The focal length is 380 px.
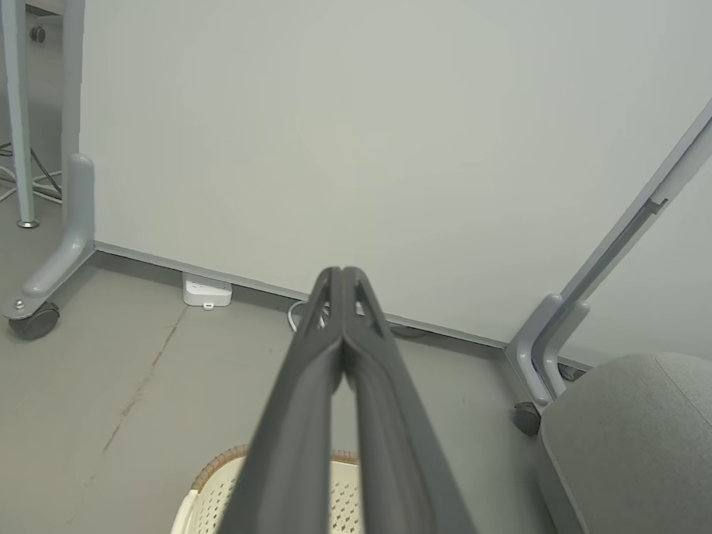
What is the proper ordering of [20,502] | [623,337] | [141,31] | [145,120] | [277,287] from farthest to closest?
[623,337] > [277,287] > [145,120] > [141,31] > [20,502]

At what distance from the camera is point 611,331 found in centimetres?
90.9

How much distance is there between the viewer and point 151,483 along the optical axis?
1.652 feet

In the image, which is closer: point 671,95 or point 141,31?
point 141,31

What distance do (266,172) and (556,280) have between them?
63.7cm

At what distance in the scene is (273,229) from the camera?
713mm

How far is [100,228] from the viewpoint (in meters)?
0.697

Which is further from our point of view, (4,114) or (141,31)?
(4,114)

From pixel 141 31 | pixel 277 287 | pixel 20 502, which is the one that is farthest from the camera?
pixel 277 287

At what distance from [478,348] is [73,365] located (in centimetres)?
86.1

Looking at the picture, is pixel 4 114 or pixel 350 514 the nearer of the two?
pixel 350 514

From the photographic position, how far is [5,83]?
51.40 inches

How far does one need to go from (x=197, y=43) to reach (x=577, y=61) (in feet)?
1.891

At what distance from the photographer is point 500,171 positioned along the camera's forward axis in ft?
2.188

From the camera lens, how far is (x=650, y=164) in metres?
0.670

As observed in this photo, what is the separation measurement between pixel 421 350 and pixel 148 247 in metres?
0.632

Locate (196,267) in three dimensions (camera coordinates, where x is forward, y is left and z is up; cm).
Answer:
(75.3, 31.8, 0.0)

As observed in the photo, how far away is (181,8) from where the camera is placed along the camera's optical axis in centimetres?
50.8

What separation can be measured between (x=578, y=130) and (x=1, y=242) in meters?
1.108

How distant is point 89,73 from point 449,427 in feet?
2.861

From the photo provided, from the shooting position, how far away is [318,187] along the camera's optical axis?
2.194ft

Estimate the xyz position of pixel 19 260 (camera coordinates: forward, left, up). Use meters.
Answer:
(0.709, 0.652, 0.011)

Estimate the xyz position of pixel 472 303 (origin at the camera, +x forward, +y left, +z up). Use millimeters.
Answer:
(839, -256, -80)
